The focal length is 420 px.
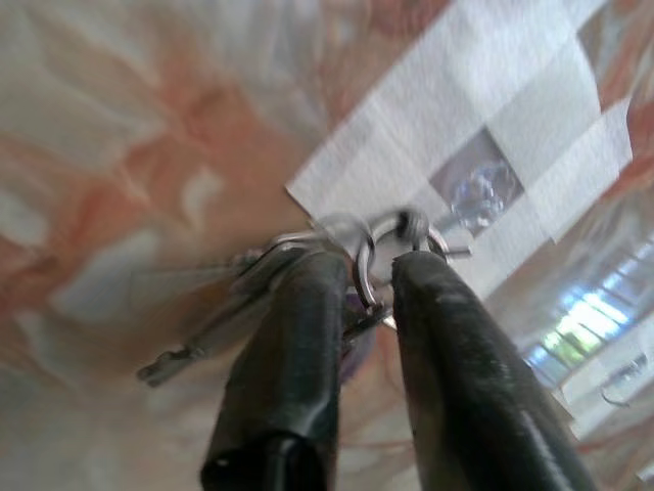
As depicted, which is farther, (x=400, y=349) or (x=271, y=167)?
(x=271, y=167)

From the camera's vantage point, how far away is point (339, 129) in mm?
107

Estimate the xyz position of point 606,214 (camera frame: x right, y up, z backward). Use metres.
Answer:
(0.110, 0.011, -0.162)

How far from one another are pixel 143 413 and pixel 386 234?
95 mm

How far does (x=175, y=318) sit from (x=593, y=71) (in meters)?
0.14

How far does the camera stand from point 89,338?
0.11 m

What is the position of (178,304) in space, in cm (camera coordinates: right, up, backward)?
(-4.2, -1.8, -11.4)

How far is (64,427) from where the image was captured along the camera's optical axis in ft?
0.40

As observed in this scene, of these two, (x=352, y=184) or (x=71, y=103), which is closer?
(x=71, y=103)

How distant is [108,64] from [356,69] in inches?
2.15

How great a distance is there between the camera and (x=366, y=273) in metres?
0.13

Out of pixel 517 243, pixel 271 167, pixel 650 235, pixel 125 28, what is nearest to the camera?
pixel 125 28

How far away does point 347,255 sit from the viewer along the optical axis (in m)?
0.13

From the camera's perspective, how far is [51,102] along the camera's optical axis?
8.1cm

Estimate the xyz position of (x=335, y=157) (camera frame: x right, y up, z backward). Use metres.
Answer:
(0.002, 0.023, -0.110)

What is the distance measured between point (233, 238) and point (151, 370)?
49 millimetres

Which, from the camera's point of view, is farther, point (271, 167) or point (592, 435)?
point (592, 435)

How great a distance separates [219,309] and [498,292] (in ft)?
0.36

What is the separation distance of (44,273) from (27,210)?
0.02 metres

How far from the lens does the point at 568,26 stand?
0.11 meters

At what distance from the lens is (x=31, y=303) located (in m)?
0.10

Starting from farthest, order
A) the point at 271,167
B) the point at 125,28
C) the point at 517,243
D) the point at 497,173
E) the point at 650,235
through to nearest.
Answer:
the point at 650,235 → the point at 517,243 → the point at 497,173 → the point at 271,167 → the point at 125,28

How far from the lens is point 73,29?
0.08m
